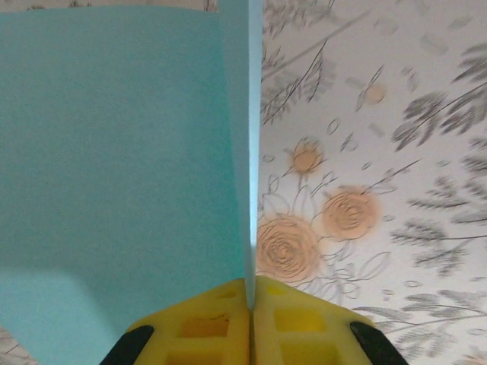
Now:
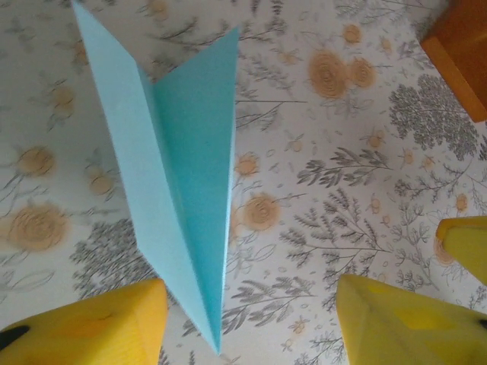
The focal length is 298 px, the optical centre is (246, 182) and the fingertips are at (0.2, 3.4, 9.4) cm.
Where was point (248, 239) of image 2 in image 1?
[342, 255]
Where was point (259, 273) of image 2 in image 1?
[376, 294]
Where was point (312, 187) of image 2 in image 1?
[429, 144]
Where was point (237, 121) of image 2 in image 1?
[268, 107]
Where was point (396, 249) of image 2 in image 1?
out of view
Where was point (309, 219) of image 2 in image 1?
[440, 197]
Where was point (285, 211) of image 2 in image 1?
[389, 198]
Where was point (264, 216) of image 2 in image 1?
[355, 217]
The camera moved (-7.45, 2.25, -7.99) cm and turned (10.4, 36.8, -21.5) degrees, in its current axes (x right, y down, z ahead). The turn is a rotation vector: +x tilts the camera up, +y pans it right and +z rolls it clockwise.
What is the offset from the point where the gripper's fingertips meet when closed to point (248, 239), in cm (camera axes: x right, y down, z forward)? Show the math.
In image 1: (342, 255)
Lens distortion: small
With the camera's turn undone = (342, 255) rotated by (-10.4, -36.8, 21.5) degrees = (98, 315)
Parallax in x = 98 - 248 = -150 px
Pixels from centre = 98 - 246 = -148 px
Depth = (focal length · move right - pixels from centre · move ahead) / parallax = (298 · (-7.45) - (-148) · (-7.99)) / (-150) = (-2220.1 - 1182.52) / (-150) = -3402.62 / (-150) = 22.7 cm
Right of the camera = (x - centre x) · depth / focal length = (248 - 246) · 22.7 / 298 = 0.2 cm
Down from the camera = (y - centre y) · depth / focal length = (239 - 182) · 22.7 / 298 = 4.3 cm
From the fingertips = (right, down, depth) - fingertips = (0.2, 4.3, 22.7) - (0.2, 3.4, 9.4) = (0.0, 0.9, 13.3) cm
Would the fingertips close on that exact spot? no
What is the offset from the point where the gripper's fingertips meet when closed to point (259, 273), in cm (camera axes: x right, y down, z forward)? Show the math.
In image 1: (376, 294)
Lens distortion: small
With the camera's turn undone = (376, 294) rotated by (-10.4, -36.8, 21.5) degrees = (117, 365)
Parallax in x = 117 - 259 = -142 px
Pixels from centre = 117 - 246 = -129 px
Depth = (focal length · move right - pixels from centre · move ahead) / parallax = (298 · (-7.45) - (-129) · (-7.99)) / (-142) = (-2220.1 - 1030.71) / (-142) = -3250.81 / (-142) = 22.9 cm
Right of the camera = (x - centre x) · depth / focal length = (259 - 246) · 22.9 / 298 = 1.0 cm
Down from the camera = (y - centre y) · depth / focal length = (273 - 182) · 22.9 / 298 = 7.0 cm
From the fingertips = (right, down, depth) - fingertips = (1.0, 7.0, 22.9) - (0.2, 3.4, 9.4) = (0.8, 3.6, 13.5) cm
Would the fingertips close on that exact spot? no
